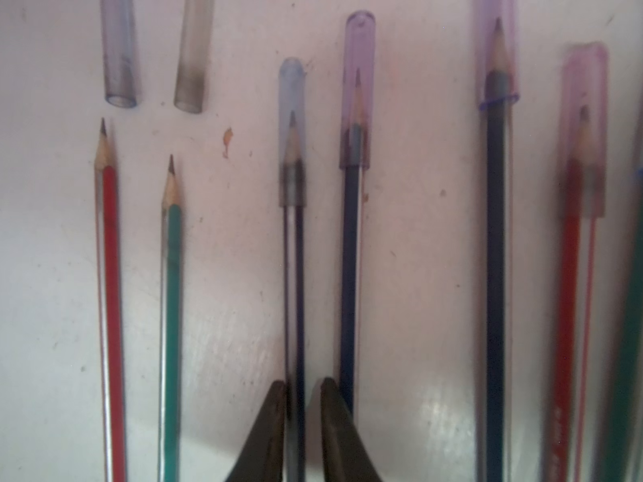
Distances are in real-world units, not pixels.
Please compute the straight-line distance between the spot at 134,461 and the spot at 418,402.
about 0.12 metres

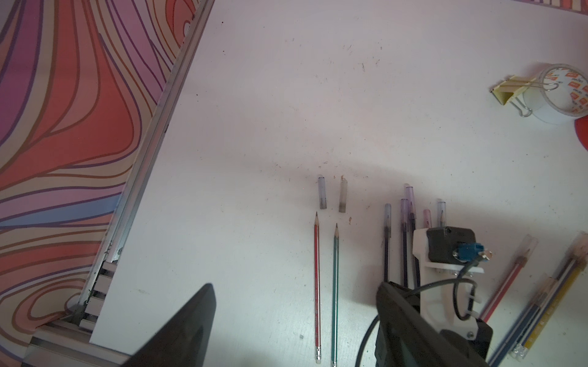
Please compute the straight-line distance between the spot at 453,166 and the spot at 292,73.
about 0.31 metres

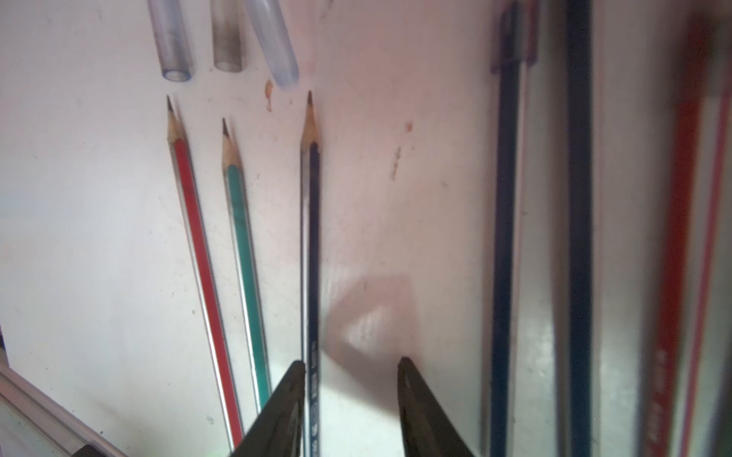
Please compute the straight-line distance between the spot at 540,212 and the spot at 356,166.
about 0.06 metres

